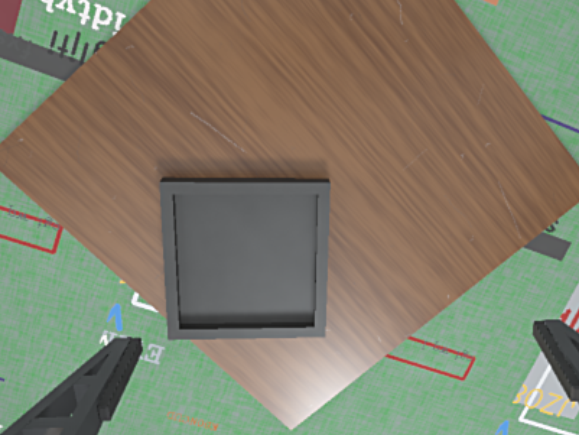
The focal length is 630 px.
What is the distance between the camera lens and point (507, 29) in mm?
361

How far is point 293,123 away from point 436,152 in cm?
9.1

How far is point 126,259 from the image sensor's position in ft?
1.330

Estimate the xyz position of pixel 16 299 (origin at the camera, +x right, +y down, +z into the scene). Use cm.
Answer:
(-17.3, 5.2, 41.6)

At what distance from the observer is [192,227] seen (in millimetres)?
396

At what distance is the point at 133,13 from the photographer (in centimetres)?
35.6

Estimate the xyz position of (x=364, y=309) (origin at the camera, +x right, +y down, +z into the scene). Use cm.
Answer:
(5.2, 6.2, 42.2)

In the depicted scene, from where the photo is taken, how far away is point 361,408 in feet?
1.481

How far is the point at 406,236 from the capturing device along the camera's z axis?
0.403 meters

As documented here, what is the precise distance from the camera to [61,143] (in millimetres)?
379

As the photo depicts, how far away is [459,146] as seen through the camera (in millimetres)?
383

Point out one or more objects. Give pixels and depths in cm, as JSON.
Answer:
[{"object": "tray", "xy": [246, 256], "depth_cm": 40.3}]
